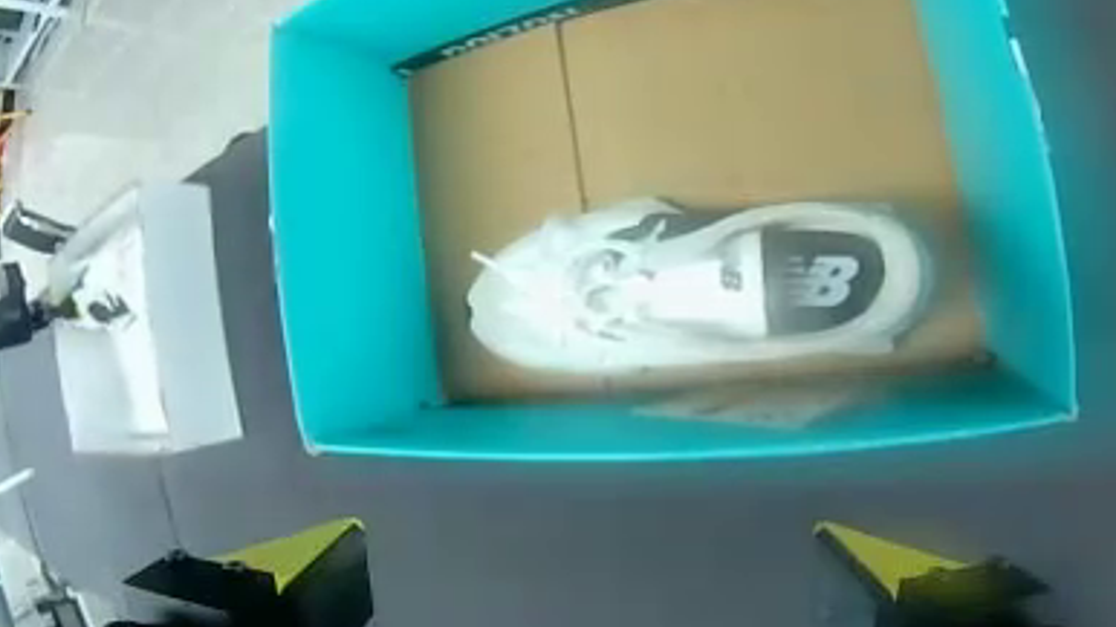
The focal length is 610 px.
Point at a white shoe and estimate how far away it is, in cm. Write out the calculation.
Position in the image: (646, 284)
Edges: (701, 215), (701, 362)
Size in the image = 362 - 215 = 147 px
Real size ≈ 7.8 cm
Depth = focal length × real size / size in the image = 610 × 7.8 / 147 = 32.4 cm
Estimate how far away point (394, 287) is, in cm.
43.6
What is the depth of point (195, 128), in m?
1.781
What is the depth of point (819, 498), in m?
0.378
